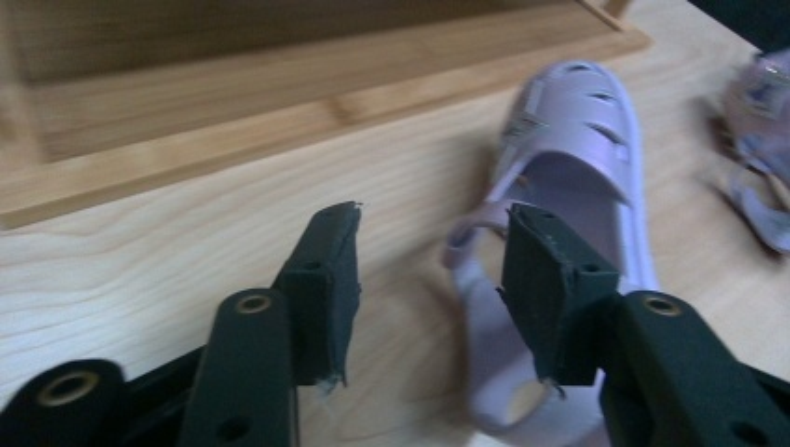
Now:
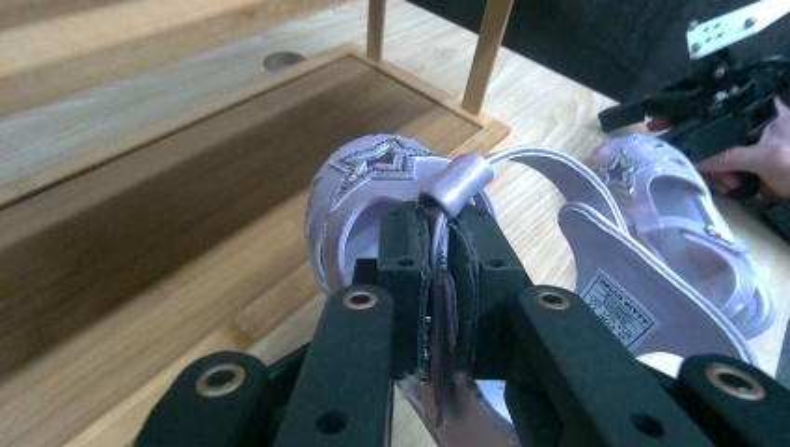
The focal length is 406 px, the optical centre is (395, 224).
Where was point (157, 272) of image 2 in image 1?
[264, 41]
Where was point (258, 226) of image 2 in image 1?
[372, 37]
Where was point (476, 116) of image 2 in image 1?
[617, 20]
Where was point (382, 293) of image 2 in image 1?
on the gripper
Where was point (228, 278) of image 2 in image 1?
[334, 67]
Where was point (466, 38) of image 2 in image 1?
out of view
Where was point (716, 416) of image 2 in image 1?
on the gripper
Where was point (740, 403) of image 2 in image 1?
on the gripper
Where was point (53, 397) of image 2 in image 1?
[143, 104]
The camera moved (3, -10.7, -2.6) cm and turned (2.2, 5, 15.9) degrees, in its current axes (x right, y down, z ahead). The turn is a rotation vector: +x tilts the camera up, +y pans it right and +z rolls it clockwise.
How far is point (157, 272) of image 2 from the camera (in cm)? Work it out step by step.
In image 1: (264, 41)
Lens distortion: small
Without the rotation = (264, 41) rotated by (-2.2, -5, -15.9) degrees = (182, 101)
Disparity in y = 101 - 272 = -171 px
Pixels from centre = 101 - 224 = -123 px
Depth = (focal length * move down - pixels from centre * move ahead) / disparity = (406 * (-10.7) - (-123) * (-2.6)) / (-171) = (-4344.2 - 319.8) / (-171) = -4664 / (-171) = 27.3 cm
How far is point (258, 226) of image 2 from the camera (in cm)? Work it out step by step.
In image 1: (372, 37)
Lens distortion: small
Without the rotation = (372, 37) rotated by (-2.2, -5, -15.9) degrees = (289, 71)
Disparity in y = 71 - 226 = -155 px
Pixels from centre = 71 - 224 = -153 px
Depth = (focal length * move down - pixels from centre * move ahead) / disparity = (406 * (-10.7) - (-153) * (-2.6)) / (-155) = (-4344.2 - 397.8) / (-155) = -4742 / (-155) = 30.6 cm
